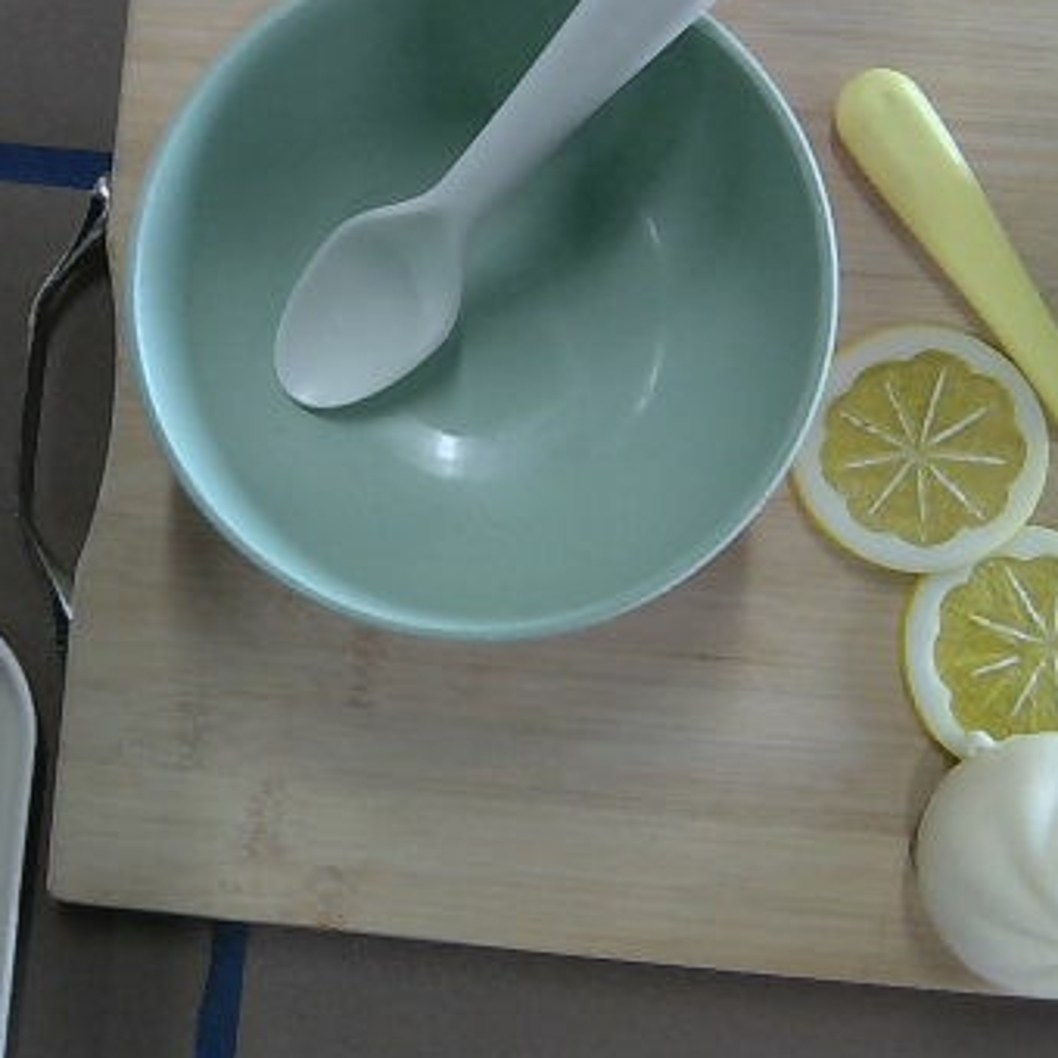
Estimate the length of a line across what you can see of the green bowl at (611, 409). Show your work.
Real size ≈ 13.6 cm
Edge pixels: (176, 119), (787, 466)
Apparent size = √((787 - 176)² + (466 - 119)²) = 703 px
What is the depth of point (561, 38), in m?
0.277
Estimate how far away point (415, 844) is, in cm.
34.5
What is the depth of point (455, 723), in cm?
34.6
